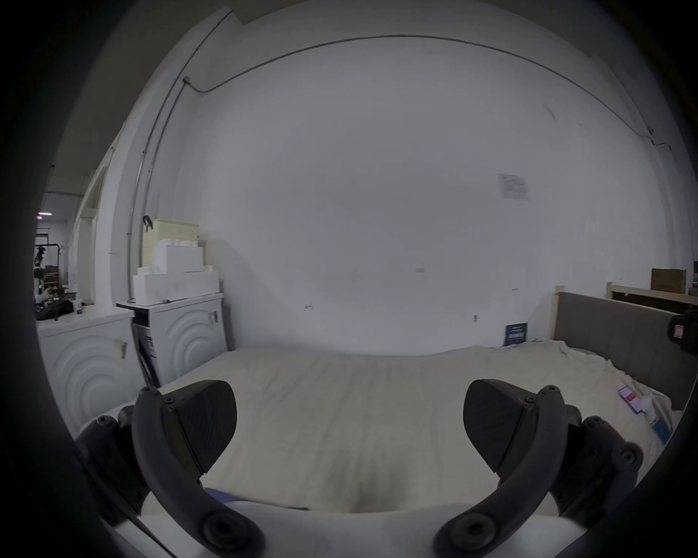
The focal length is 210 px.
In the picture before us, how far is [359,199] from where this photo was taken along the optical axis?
1133mm

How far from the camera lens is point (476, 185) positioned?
0.992 m

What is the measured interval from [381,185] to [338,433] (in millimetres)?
1176

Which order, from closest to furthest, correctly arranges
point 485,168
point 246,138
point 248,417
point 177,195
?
point 248,417, point 485,168, point 246,138, point 177,195

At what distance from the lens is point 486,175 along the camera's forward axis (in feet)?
3.189

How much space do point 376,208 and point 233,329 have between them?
128.4 cm

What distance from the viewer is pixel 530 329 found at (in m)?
0.955

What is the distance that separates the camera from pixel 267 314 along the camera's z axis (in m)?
1.283

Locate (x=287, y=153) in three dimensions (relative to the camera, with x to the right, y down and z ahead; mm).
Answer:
(-417, -850, 1207)

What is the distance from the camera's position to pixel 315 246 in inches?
47.10

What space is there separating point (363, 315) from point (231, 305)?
94.3 cm

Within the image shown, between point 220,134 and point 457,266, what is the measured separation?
85.32 inches

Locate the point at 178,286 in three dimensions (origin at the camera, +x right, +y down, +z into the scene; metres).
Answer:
(-0.950, 0.042, 0.902)

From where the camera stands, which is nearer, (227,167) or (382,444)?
(382,444)

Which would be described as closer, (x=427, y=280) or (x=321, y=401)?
(x=321, y=401)

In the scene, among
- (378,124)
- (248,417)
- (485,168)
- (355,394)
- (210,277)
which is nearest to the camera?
(248,417)

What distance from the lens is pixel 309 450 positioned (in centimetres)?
41.6

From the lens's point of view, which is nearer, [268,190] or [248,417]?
[248,417]

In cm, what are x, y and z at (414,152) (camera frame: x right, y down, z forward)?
(38.8, -75.6, 105.1)

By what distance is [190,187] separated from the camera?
1416 mm

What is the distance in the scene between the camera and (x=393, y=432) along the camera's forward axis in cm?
47.9

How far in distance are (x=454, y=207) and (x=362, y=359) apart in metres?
0.979

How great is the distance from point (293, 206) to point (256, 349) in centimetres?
91.1
